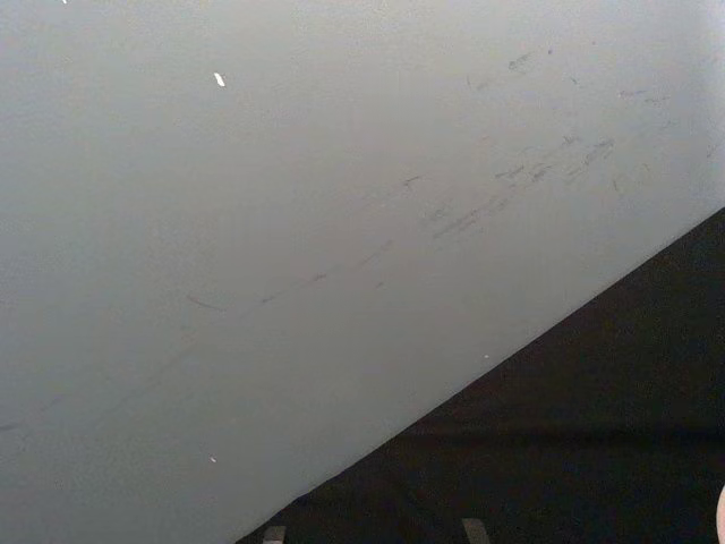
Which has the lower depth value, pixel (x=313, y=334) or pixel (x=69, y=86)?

Between pixel (x=313, y=334) and pixel (x=69, y=86), the lens is nearest to pixel (x=69, y=86).

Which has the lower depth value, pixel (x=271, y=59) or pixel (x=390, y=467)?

Between pixel (x=271, y=59) and pixel (x=390, y=467), the lens is nearest to pixel (x=271, y=59).

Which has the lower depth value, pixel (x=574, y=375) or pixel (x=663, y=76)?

Between pixel (x=574, y=375) and pixel (x=663, y=76), the lens is nearest to pixel (x=574, y=375).

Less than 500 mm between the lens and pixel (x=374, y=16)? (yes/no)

yes

